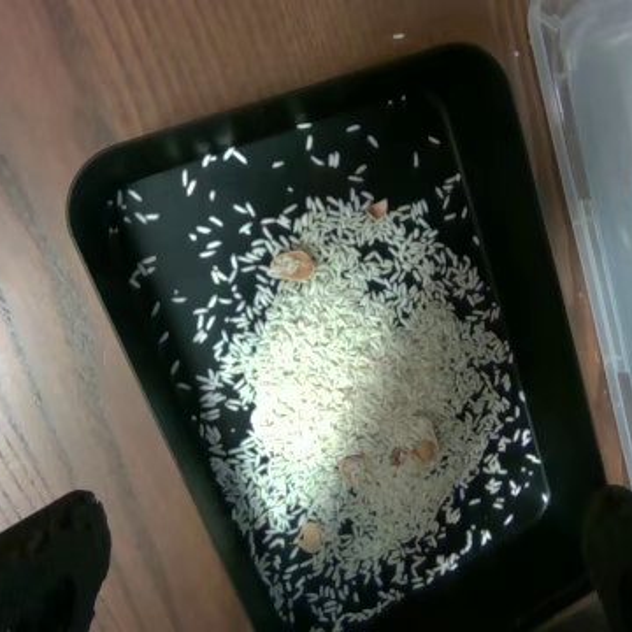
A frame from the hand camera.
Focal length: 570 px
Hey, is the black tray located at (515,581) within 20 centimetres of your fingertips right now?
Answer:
No.
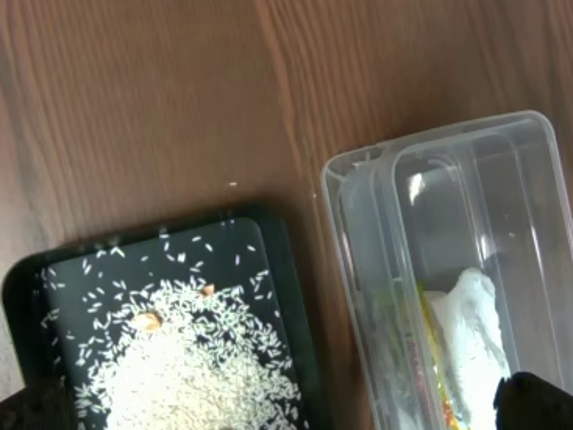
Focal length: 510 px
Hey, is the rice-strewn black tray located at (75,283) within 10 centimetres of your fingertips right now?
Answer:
No.
